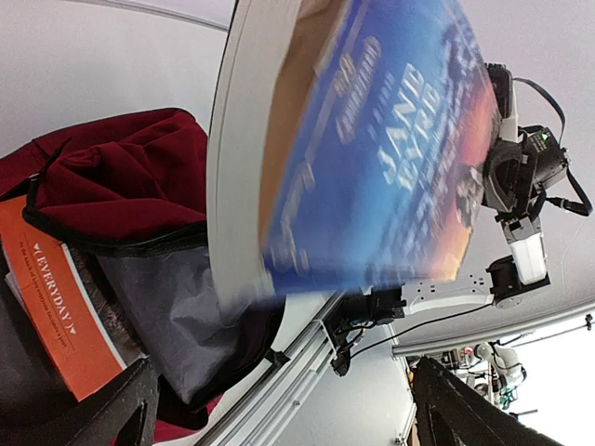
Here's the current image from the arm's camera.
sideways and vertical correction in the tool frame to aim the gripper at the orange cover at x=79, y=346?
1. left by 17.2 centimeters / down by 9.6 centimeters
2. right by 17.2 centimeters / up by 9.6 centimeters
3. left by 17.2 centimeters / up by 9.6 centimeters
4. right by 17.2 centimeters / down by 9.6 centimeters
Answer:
1. left by 17.2 centimeters / down by 9.6 centimeters
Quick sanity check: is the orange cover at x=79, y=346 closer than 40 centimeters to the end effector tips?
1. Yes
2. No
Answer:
1. Yes
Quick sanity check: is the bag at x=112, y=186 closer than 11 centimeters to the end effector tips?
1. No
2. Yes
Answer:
1. No
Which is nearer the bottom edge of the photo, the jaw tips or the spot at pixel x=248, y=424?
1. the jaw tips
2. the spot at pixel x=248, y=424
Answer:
2. the spot at pixel x=248, y=424
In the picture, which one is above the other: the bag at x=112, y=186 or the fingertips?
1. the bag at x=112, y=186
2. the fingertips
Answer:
1. the bag at x=112, y=186
